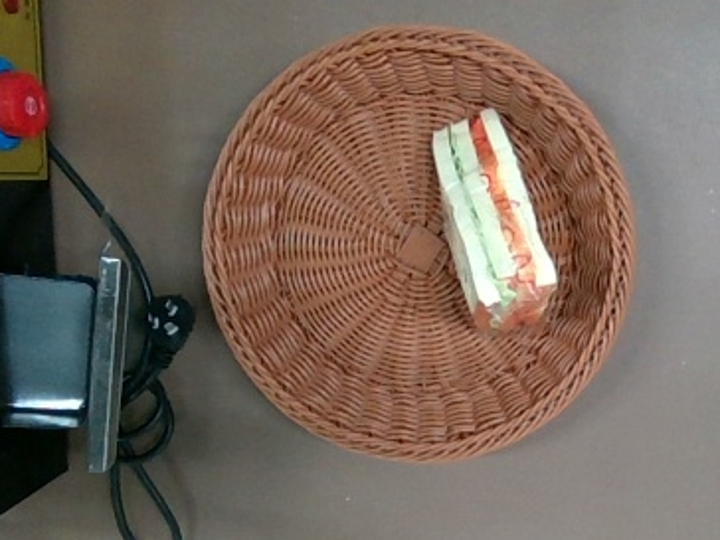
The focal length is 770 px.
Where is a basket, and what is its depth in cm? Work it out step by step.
Pixel: (337, 228)
Edges: (202, 244), (633, 244)
Span in pixels = 633 - 202 = 431 px
Physical span ≈ 28.9 cm
Distance from the camera = focal length · physical span / span in pixels = 770 · 28.9 / 431 = 51.6 cm
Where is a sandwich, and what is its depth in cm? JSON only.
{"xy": [493, 226], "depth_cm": 45.8}
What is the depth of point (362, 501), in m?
0.616
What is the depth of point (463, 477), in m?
0.607
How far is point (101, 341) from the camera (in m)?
0.509
